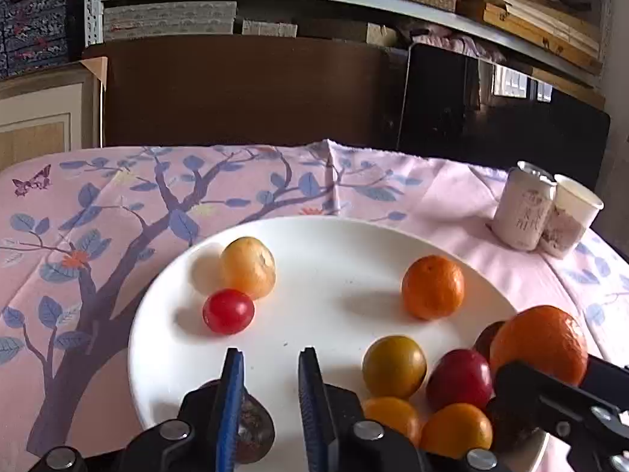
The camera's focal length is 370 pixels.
> A graduated filter darkens the photo progressively toward its bottom edge. Which of the dark fruit located at 254,427 or the yellow fruit located at 249,268 gets darkened more?
[1] the yellow fruit
[2] the dark fruit
2
> A gripper starting at the camera moves straight at a fixed speed. Which of the yellow fruit located at 249,268 or the dark fruit located at 254,427 takes more time to reach?
[1] the yellow fruit
[2] the dark fruit
1
